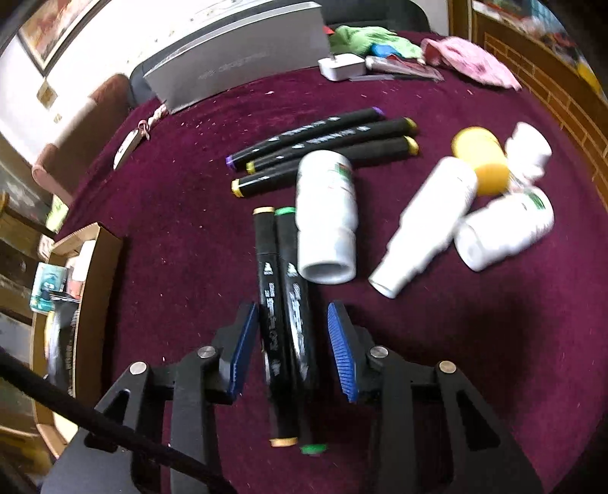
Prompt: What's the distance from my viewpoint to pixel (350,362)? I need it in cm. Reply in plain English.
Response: Depth: 7.5cm.

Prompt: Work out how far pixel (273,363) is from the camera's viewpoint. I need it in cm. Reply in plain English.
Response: Pixel (273,363) sits about 10.4cm away.

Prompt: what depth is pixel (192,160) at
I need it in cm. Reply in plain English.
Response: About 22.8cm.

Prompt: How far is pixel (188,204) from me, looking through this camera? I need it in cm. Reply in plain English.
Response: Maybe 19.7cm.

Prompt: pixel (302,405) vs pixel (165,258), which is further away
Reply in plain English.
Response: Pixel (165,258) is more distant.

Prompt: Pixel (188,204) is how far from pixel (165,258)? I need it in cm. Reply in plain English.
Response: approx 5.4cm

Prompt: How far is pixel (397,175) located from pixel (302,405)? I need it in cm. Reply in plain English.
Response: Roughly 15.7cm in a straight line.

